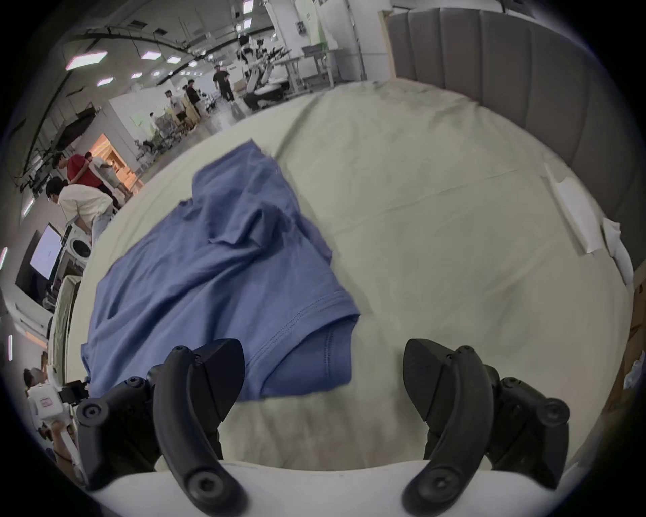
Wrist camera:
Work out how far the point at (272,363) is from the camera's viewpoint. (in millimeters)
124mm from the camera.

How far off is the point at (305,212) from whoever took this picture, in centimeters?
Depth: 20cm.

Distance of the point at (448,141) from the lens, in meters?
0.23m, roughly.

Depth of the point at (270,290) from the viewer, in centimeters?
That's 16cm.

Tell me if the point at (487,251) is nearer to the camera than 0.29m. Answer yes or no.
yes

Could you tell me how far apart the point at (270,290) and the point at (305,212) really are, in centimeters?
I'd say 9cm.

